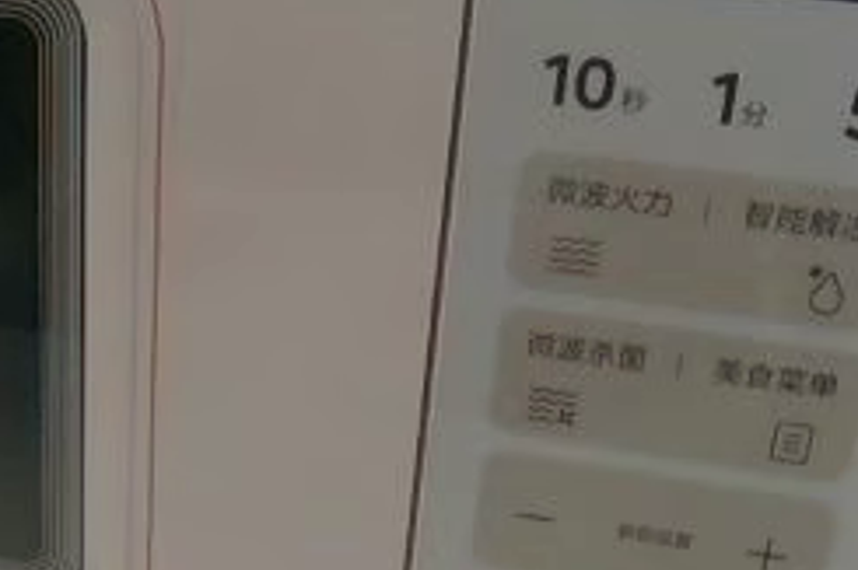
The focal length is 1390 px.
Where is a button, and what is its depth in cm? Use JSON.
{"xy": [737, 550], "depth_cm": 23.5}
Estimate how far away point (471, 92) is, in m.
0.217
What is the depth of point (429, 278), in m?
0.230
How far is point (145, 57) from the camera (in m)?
0.229
